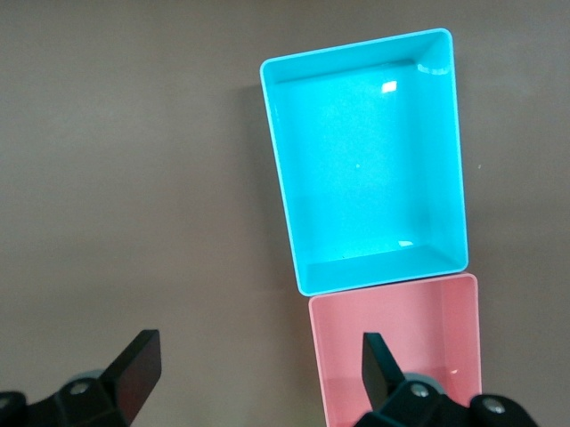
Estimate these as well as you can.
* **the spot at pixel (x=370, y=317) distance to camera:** 60 centimetres
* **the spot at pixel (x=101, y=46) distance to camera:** 52 centimetres
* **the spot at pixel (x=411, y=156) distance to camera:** 55 centimetres
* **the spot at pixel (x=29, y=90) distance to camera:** 54 centimetres
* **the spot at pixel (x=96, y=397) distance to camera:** 10 centimetres
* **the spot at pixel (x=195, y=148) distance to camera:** 55 centimetres
